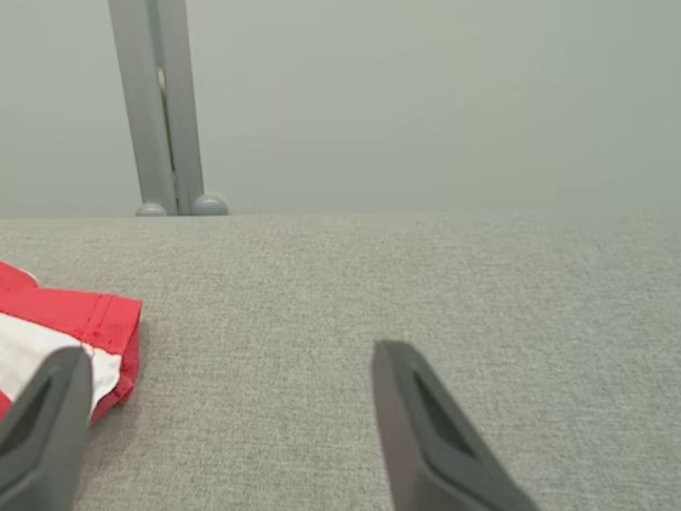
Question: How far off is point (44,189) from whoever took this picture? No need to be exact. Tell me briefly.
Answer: Roughly 76 cm.

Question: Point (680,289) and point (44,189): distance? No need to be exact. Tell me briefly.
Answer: ~64 cm

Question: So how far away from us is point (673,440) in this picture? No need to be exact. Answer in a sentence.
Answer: The depth is 27 cm.

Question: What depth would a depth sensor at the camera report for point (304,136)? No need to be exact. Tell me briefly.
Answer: About 75 cm from the camera.

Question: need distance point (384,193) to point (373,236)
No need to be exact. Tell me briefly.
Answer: Roughly 37 cm in a straight line.

